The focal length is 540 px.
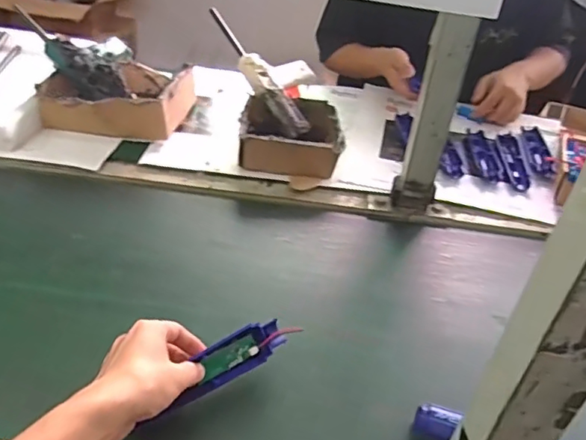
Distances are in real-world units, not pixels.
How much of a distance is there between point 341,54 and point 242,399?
0.834m

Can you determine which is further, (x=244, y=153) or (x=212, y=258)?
(x=244, y=153)

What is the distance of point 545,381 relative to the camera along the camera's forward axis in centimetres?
29.3

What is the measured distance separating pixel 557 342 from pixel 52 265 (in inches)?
21.21

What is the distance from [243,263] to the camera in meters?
0.708

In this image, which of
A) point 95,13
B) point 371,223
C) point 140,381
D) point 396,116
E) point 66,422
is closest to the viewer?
point 66,422

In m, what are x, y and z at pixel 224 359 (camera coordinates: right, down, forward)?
(-0.066, 0.135, 0.528)

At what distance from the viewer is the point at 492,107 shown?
3.340 feet

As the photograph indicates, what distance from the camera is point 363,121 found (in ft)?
3.296

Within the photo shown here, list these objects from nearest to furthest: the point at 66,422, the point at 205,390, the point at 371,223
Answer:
the point at 66,422 → the point at 205,390 → the point at 371,223

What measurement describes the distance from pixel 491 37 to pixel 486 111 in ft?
0.755

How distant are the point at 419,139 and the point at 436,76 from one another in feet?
0.280

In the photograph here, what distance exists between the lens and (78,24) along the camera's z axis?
2.267 metres

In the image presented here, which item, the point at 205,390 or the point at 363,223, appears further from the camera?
the point at 363,223

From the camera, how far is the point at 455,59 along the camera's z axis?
651 mm

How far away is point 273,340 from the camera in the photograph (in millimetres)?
547

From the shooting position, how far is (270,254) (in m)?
0.724

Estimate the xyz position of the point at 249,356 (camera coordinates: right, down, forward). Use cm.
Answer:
(-4.3, 13.4, 53.6)

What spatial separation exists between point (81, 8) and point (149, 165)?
189.0cm

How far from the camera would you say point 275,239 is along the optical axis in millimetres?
750

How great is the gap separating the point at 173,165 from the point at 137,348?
42.5cm

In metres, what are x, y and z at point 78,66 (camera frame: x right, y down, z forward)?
(-0.344, -0.247, 0.875)
